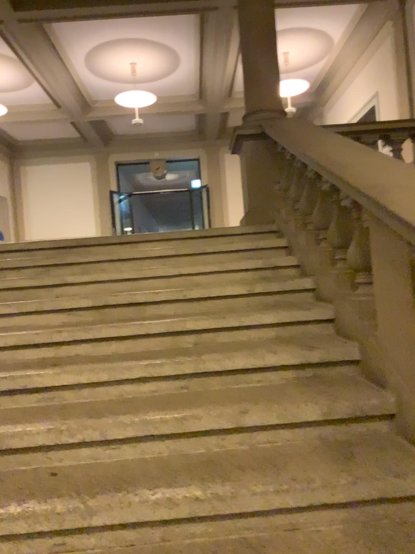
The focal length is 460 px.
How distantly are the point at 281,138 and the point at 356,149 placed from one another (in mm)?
981

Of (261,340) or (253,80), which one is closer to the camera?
(261,340)

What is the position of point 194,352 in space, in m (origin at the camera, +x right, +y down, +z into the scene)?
(-0.06, 0.40, 2.24)

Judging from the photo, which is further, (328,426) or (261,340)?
(261,340)

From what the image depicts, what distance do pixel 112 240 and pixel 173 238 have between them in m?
0.54

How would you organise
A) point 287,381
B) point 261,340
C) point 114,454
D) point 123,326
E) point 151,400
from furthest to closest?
1. point 123,326
2. point 261,340
3. point 287,381
4. point 151,400
5. point 114,454

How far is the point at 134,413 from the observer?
1820mm

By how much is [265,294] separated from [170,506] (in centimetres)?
156

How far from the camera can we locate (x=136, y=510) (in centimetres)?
140

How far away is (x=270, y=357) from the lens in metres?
2.16

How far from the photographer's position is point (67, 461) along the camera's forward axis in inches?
67.0

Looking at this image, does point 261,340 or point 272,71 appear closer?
point 261,340

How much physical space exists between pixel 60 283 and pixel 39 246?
930mm

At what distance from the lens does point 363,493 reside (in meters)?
1.40

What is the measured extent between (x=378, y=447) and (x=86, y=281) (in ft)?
6.87

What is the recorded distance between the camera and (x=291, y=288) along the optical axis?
2.81 meters

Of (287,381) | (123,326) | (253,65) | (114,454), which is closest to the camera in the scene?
(114,454)

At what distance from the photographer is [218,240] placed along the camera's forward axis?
141 inches

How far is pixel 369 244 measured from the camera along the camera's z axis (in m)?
2.06

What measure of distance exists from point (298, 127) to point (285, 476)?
2.56m

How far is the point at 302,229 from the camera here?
3215 millimetres

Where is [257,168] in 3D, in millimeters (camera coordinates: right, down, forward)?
(452, -911, 4094)

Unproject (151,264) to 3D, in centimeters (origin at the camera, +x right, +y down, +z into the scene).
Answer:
(-39, -5, 322)
